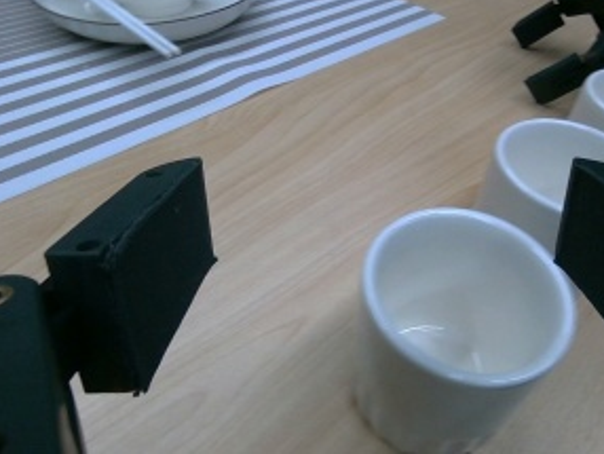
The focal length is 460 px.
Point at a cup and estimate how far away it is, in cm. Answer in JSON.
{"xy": [469, 311], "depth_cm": 18.7}
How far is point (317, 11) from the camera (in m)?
0.439
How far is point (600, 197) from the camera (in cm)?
8.8
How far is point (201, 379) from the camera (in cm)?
18.0
